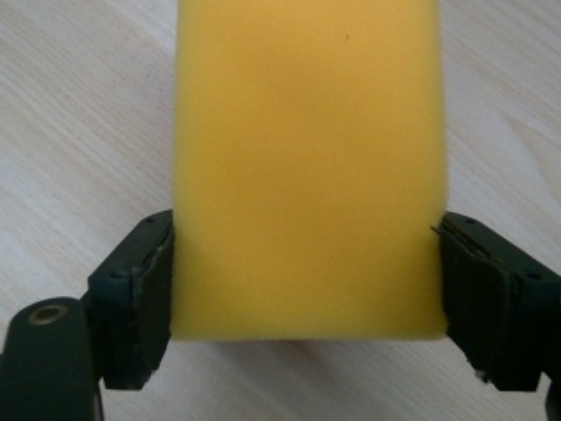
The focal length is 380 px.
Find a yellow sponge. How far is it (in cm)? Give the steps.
Position in the image: (311, 178)
Opposite edges: (174, 170), (444, 170)
Apparent size = 444 - 174 = 270 px
True size ≈ 6.6 cm
Distance = focal length × true size / apparent size = 380 × 6.6 / 270 = 9.3 cm
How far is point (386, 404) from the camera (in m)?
0.137
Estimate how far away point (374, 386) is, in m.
0.138
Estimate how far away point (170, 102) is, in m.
0.152
